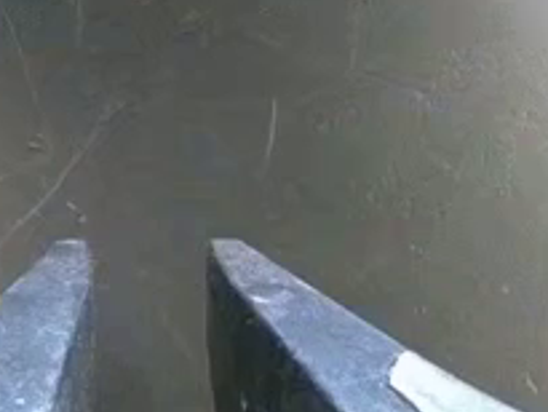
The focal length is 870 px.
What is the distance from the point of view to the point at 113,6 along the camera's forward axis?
0.22 m

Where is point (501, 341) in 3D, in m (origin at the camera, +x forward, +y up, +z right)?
(0.224, -0.032, 0.052)

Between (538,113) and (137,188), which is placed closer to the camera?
(137,188)

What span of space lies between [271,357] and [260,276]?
0.01 m

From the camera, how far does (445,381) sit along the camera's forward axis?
0.252 ft

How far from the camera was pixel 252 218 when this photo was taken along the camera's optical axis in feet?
0.71

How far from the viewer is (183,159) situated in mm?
214

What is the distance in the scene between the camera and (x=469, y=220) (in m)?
0.23

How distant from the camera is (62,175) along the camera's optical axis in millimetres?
206

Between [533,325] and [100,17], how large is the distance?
0.426 ft

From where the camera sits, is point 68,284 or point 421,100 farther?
point 421,100

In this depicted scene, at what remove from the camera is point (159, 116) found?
0.21 metres

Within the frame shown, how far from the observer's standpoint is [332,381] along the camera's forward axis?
0.243 feet

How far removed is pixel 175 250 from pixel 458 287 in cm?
6.9

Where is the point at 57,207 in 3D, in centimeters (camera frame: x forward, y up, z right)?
(20.4, 0.0, -5.2)

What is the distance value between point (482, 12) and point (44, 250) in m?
0.13

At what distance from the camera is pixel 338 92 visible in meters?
0.23

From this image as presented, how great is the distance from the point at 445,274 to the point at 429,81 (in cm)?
4.9

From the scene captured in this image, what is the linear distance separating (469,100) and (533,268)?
0.04m

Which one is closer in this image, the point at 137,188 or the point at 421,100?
the point at 137,188

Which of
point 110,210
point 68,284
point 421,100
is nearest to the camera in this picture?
point 68,284

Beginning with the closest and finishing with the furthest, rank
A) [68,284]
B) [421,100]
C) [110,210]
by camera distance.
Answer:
[68,284], [110,210], [421,100]

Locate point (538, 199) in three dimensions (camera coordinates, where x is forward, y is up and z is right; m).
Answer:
(0.234, 0.002, 0.064)
